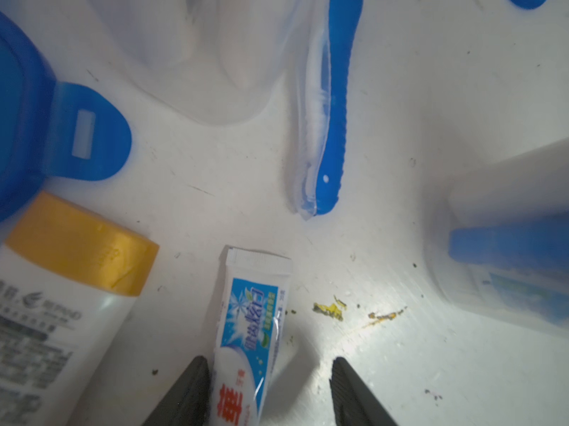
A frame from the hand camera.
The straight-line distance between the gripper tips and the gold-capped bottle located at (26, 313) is 0.08 m.
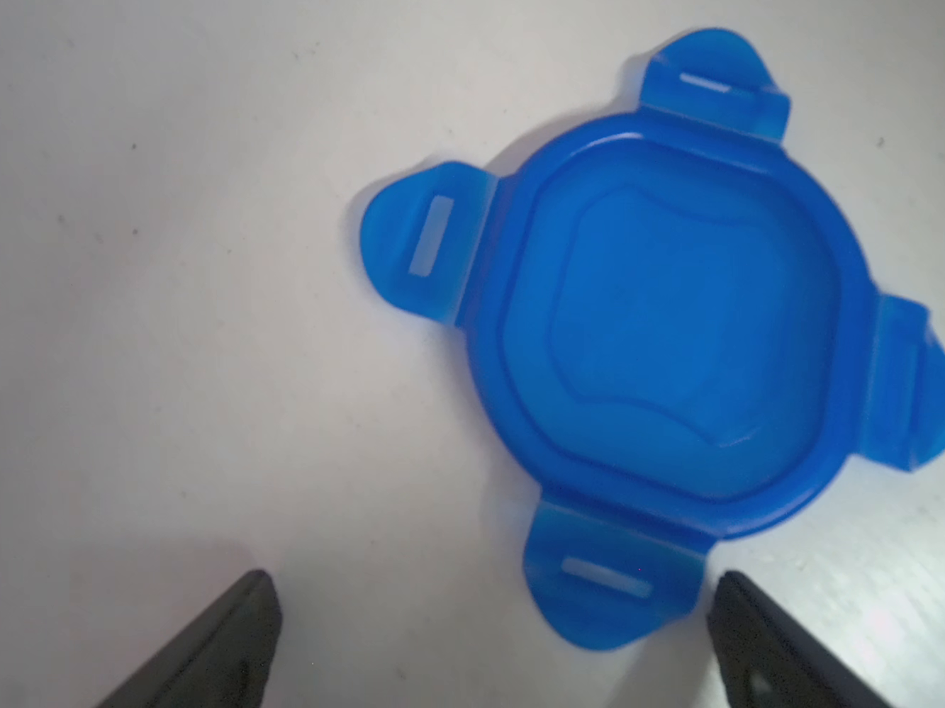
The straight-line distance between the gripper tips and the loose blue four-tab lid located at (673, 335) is 0.06 m.
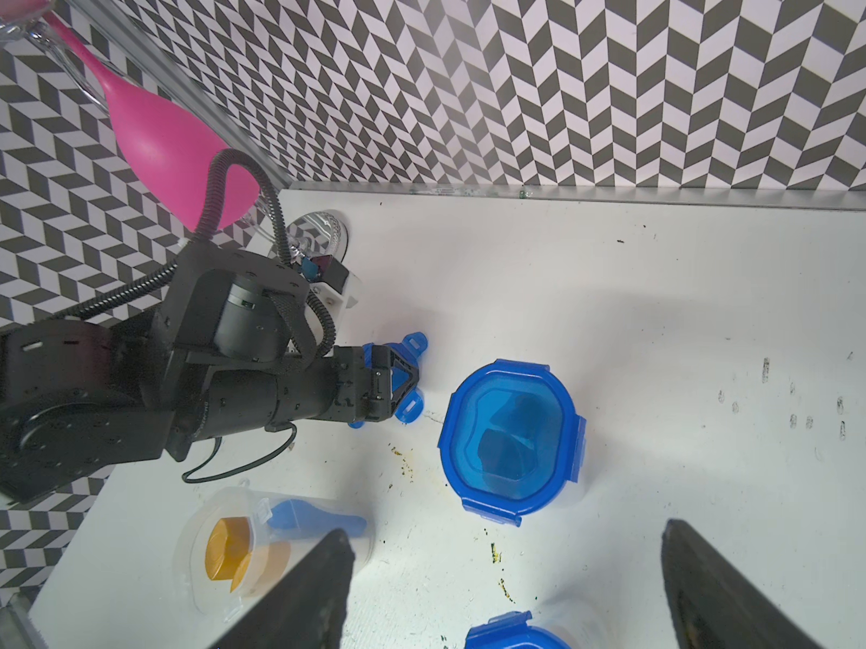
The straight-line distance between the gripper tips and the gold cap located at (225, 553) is 0.30 m.
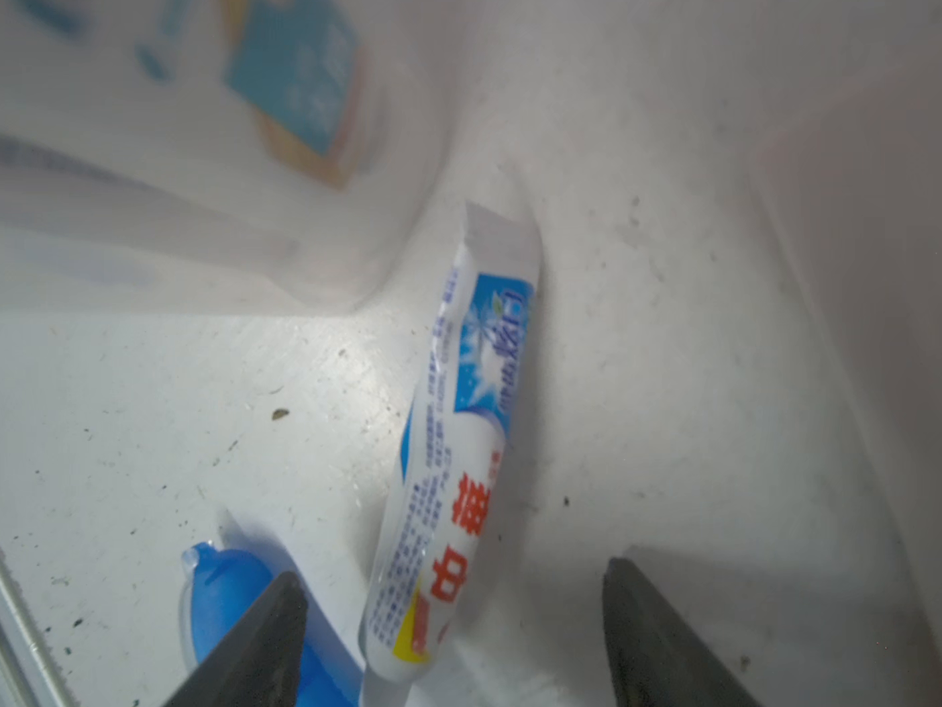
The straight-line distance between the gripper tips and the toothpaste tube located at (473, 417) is 0.04 m.
